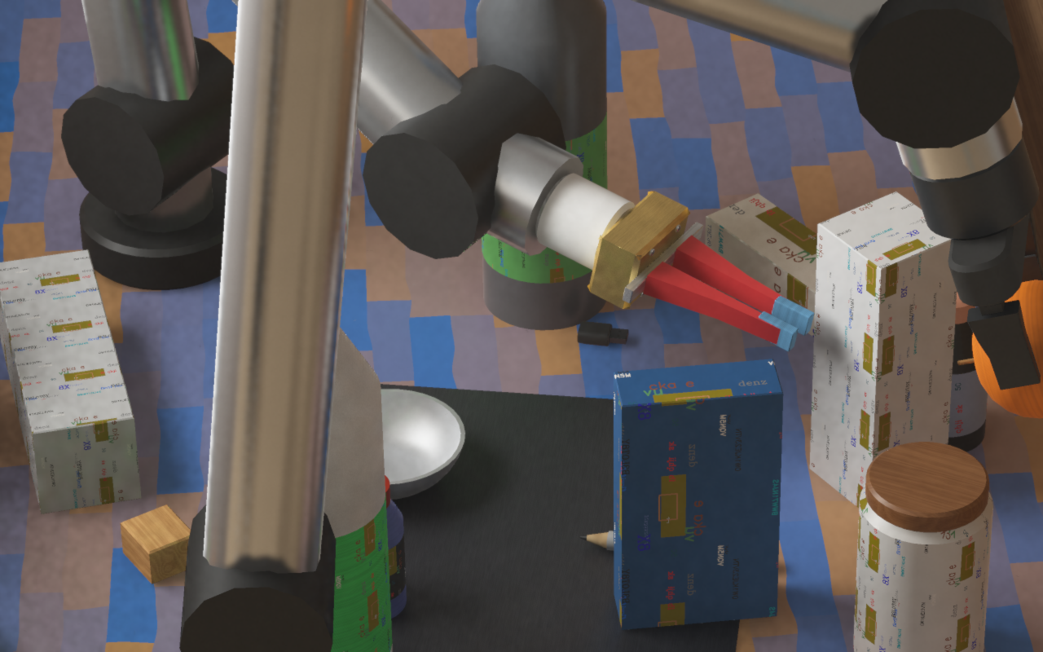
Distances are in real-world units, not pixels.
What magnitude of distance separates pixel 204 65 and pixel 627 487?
53.7 cm

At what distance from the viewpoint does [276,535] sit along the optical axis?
220.7 cm

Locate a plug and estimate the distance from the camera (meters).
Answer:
(600, 334), 2.779 meters

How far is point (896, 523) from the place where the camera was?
94.98 inches

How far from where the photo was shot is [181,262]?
283.2 centimetres

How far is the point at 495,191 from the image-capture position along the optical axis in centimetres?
260.2

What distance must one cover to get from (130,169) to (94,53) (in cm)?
8.4

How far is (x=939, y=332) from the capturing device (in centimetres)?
257.3

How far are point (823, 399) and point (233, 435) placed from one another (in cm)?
57.1

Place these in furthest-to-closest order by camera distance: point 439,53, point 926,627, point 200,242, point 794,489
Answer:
point 439,53 → point 200,242 → point 794,489 → point 926,627

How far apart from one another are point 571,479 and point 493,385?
4.72 inches

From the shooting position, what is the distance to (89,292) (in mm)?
2730

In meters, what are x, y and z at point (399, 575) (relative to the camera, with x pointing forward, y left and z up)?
(2.534, 0.077, -0.158)

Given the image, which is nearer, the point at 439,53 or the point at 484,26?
the point at 484,26

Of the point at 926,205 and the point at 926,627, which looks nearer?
the point at 926,205

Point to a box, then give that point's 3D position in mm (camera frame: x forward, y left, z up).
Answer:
[879,339], at (2542, -227, -9)

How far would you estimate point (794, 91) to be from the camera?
10.007 ft

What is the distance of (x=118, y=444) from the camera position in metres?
2.623

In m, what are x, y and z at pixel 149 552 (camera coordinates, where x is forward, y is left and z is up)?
(2.564, 0.238, -0.145)
